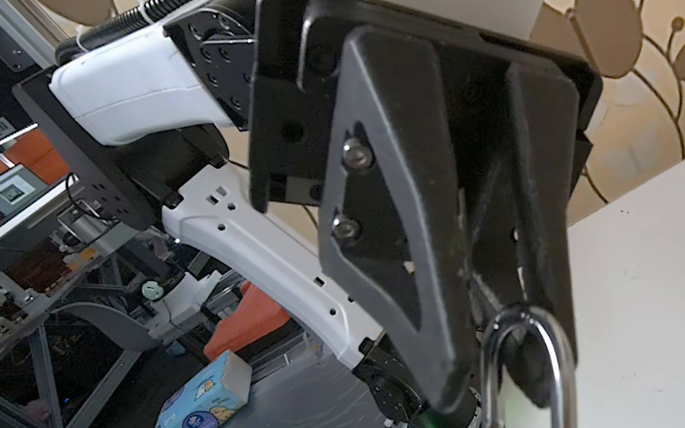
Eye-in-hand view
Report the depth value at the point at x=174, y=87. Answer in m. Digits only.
0.329
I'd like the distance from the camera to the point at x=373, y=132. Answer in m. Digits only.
0.121
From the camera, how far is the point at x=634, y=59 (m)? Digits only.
0.611
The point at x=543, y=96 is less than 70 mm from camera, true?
Nope
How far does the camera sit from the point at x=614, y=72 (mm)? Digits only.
624
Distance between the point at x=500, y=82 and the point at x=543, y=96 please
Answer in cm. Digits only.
1.4
